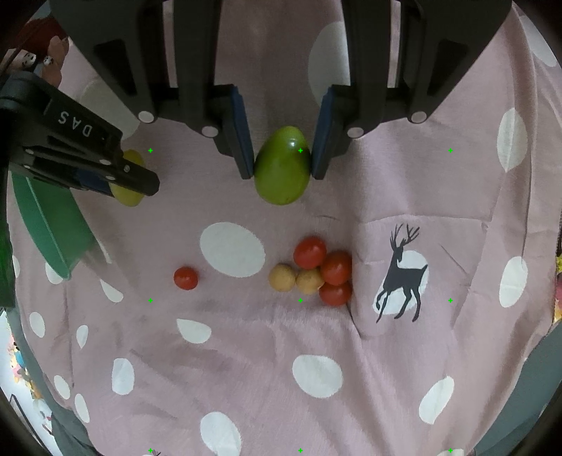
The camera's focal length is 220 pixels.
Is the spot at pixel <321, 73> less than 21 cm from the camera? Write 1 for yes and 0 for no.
1
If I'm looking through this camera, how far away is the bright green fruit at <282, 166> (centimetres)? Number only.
10.9
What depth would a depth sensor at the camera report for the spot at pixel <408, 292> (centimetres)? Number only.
18.6
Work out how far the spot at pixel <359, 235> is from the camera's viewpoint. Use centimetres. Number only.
14.5
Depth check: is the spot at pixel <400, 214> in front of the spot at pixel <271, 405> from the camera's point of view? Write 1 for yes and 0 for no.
1
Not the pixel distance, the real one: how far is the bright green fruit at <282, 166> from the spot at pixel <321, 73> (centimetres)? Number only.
6.7
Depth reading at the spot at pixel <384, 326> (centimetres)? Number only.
19.4
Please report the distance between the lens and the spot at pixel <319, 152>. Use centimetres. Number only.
9.5
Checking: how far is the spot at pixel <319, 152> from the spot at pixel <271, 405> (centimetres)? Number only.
29.2
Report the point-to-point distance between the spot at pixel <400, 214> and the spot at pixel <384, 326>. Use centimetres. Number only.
12.3
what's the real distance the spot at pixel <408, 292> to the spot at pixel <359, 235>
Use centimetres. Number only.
10.6
